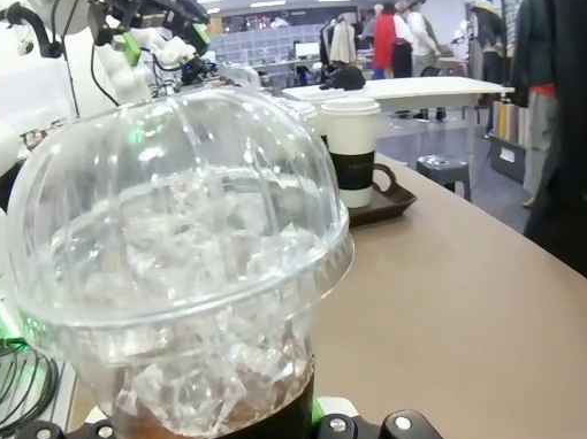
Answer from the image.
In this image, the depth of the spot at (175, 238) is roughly 86 millimetres.
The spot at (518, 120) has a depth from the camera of 2944 millimetres.
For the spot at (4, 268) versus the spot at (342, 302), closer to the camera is the spot at (342, 302).
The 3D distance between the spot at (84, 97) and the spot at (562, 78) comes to 2423 millimetres.
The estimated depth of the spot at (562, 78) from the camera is 478 millimetres.
